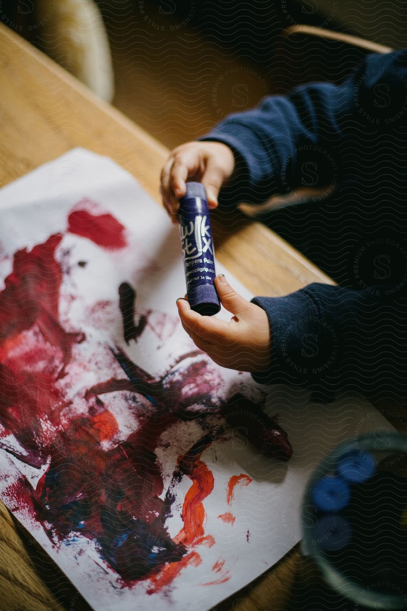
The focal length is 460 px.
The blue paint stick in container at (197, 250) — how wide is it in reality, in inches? 0.8
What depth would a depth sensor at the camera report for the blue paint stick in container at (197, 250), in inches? 11.9
